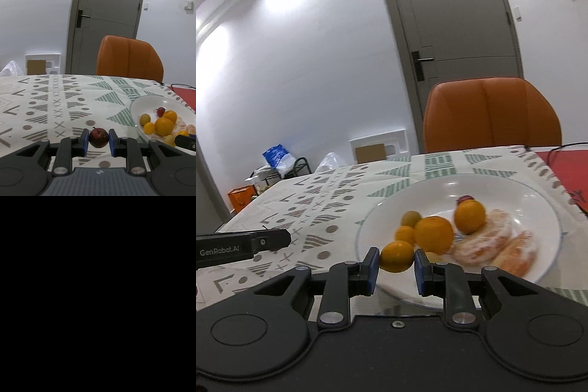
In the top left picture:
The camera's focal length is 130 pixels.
> Give the depth of the orange chair at (129,58) relative to the camera.
A) 150.4 centimeters B) 40.7 centimeters C) 78.2 centimeters D) 21.1 centimeters
C
> Calculate the distance from the small dark red fruit at (98,138) to the white plate at (143,103).
A) 21.5 centimeters B) 30.9 centimeters
A
> What's the z-distance of the white plate at (143,103) from the camera?
A) 52.2 centimeters B) 87.9 centimeters C) 148.1 centimeters D) 31.0 centimeters
D
> Checking: how far is the spot at pixel (75,113) from my camera right now?
A) 17.6 centimeters B) 7.2 centimeters C) 11.3 centimeters D) 27.4 centimeters
D
> Is the small dark red fruit at (98,138) more distant from the camera than 30 centimeters?
A) Yes B) No
B
> Is the spot at pixel (176,111) out past 40 centimeters from the camera?
A) Yes B) No
B
> The spot at pixel (2,108) closer than the spot at pixel (102,189)?
A) No B) Yes
A
